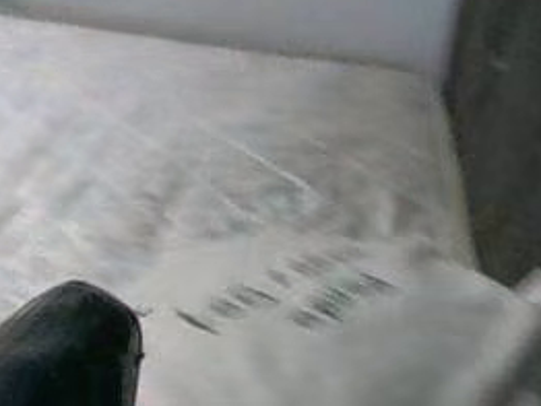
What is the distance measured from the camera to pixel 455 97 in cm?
109.0

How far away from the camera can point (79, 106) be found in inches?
41.62

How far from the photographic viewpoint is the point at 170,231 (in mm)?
817

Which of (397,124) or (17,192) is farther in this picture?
(397,124)

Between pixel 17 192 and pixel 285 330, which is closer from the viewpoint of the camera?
pixel 285 330

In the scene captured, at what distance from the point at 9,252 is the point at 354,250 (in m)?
0.362

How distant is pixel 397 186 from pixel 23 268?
41.2cm

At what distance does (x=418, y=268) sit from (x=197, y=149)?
504 millimetres

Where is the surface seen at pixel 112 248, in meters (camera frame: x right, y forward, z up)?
(-0.144, 0.783, -0.044)

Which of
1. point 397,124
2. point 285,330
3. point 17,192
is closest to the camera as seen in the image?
point 285,330

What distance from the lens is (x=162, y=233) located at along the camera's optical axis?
0.812 meters

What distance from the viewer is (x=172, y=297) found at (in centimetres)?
47.1

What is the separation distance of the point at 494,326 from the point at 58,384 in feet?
1.402

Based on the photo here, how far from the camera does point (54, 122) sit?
3.309 ft

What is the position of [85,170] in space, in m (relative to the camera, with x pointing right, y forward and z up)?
(-0.194, 0.913, 0.032)

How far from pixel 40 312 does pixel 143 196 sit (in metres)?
0.790

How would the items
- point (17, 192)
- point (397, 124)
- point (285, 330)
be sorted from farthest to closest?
point (397, 124) > point (17, 192) > point (285, 330)

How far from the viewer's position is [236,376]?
0.401m

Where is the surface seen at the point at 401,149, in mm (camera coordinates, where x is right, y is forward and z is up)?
(160, 1025, 64)

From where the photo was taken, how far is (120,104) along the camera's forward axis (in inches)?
42.30

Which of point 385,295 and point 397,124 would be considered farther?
point 397,124

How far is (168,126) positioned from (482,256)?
430mm

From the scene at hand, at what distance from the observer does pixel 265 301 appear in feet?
1.531
